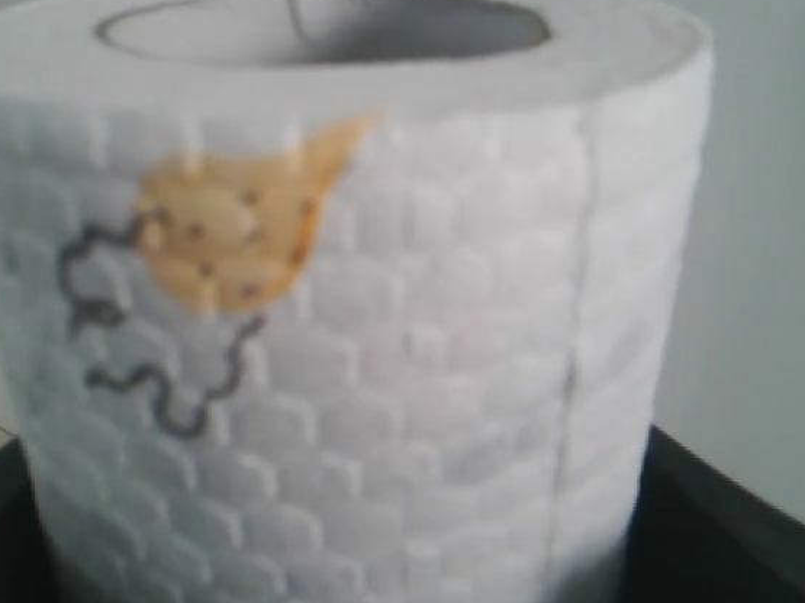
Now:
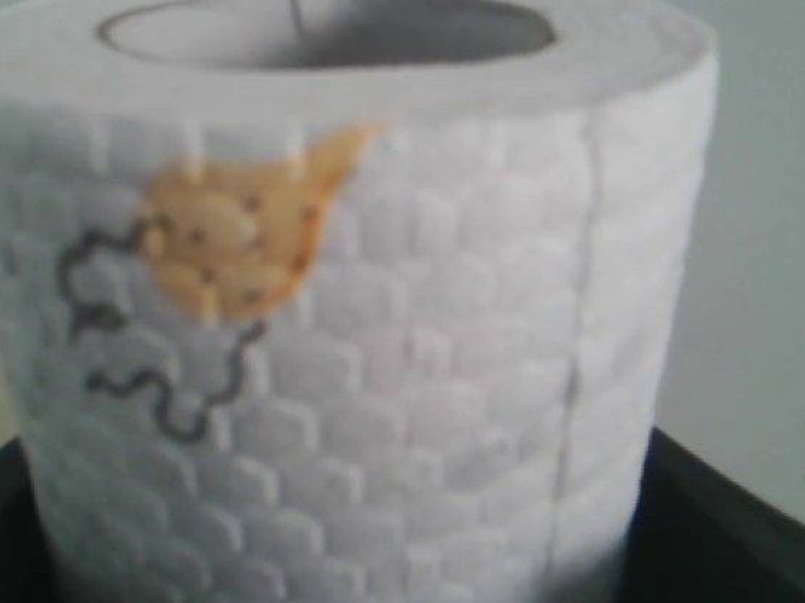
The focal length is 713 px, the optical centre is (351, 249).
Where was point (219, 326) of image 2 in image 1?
moved
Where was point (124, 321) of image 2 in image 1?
moved
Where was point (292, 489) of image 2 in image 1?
moved
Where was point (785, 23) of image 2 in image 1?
[796, 355]
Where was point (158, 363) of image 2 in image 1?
moved
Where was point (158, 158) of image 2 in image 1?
moved
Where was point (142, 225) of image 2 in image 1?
moved
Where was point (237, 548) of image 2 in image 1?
moved
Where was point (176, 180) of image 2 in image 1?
moved
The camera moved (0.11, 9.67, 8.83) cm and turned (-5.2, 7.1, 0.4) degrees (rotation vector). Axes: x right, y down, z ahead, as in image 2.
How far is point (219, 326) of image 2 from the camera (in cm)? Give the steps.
Match in image 1: it moved, so can't triangulate
Depth ≈ 5.6 cm
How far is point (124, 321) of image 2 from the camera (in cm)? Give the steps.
Match in image 1: it moved, so can't triangulate
Depth ≈ 5.8 cm
